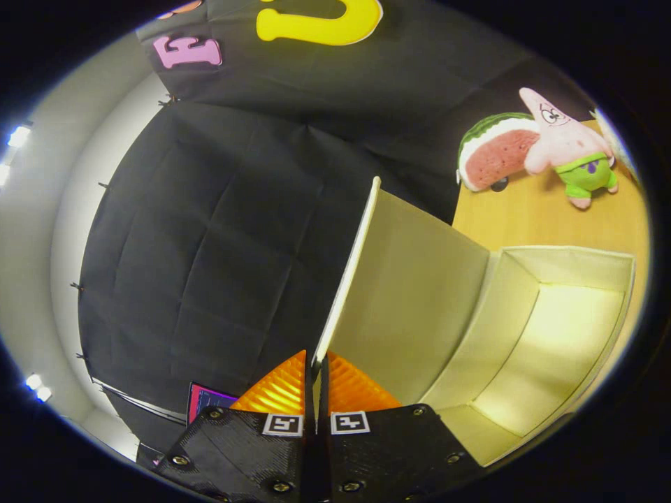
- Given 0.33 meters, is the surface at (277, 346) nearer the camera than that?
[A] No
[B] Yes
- A
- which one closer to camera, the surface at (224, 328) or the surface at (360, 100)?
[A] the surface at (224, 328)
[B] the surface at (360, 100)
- B
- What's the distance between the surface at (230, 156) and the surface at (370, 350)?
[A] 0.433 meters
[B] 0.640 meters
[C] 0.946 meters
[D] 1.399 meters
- C
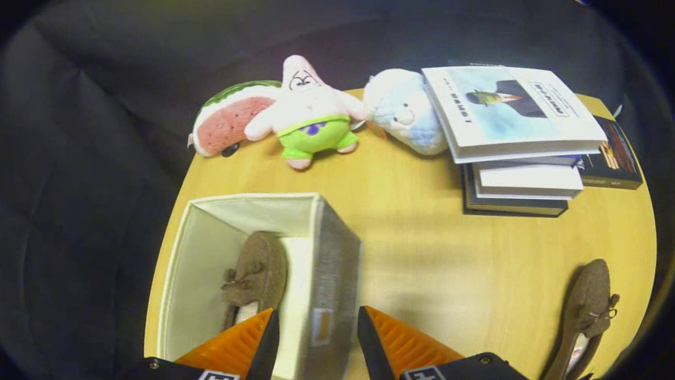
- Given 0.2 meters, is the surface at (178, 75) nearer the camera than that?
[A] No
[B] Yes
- A
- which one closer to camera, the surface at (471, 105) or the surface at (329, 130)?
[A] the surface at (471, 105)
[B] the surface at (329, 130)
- A
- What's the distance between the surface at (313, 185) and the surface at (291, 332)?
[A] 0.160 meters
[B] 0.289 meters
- B
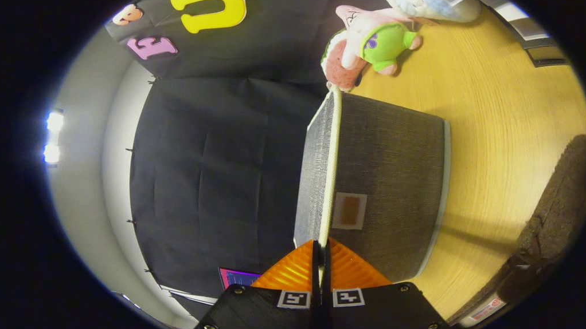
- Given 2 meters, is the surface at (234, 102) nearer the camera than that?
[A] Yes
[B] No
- A
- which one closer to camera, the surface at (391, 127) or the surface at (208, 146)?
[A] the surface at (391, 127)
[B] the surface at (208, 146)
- A
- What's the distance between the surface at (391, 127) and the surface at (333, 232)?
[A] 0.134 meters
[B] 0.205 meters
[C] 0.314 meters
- A
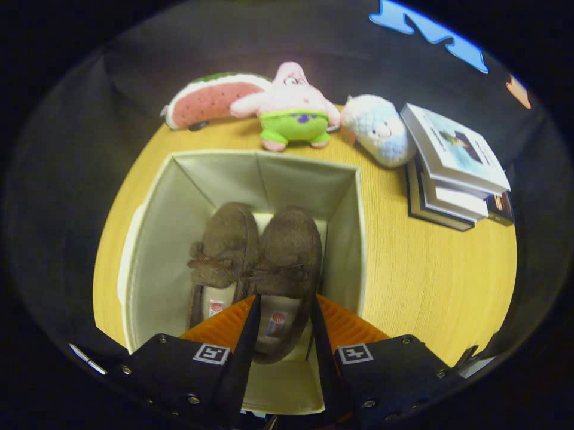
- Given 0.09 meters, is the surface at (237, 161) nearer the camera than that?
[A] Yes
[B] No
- B
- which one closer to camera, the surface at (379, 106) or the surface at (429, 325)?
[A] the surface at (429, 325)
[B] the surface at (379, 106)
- A
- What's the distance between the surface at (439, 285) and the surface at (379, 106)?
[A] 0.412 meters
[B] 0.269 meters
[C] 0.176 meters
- A
